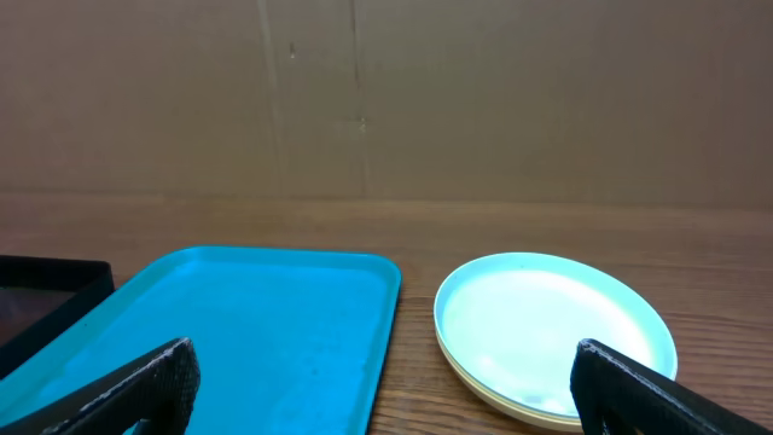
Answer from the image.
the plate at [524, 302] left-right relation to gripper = Right
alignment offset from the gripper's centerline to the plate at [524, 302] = Right by 13.5 cm, down by 16.2 cm
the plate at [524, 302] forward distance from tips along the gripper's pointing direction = 23.8 cm
